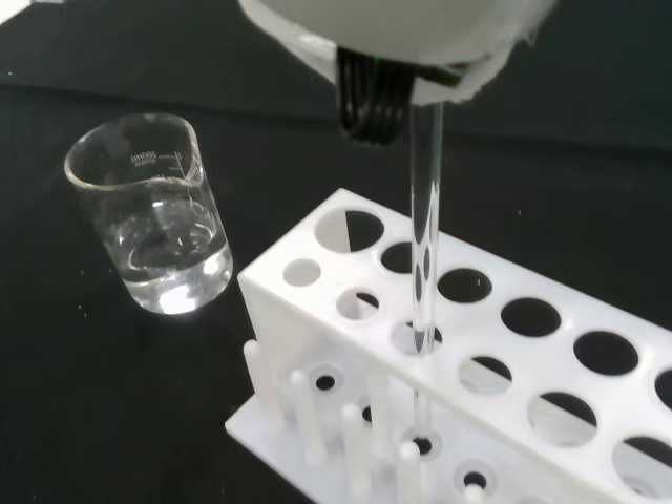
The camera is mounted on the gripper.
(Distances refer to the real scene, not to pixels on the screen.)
Please estimate how far point column 466, row 477 lies from point column 498, row 272.
9.7 cm
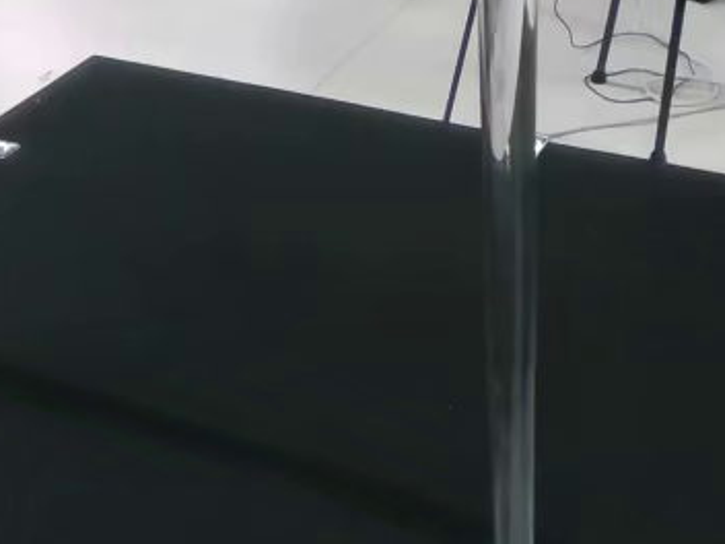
Please estimate how far point column 38, row 11 lies from point column 46, row 374.
248.8 cm
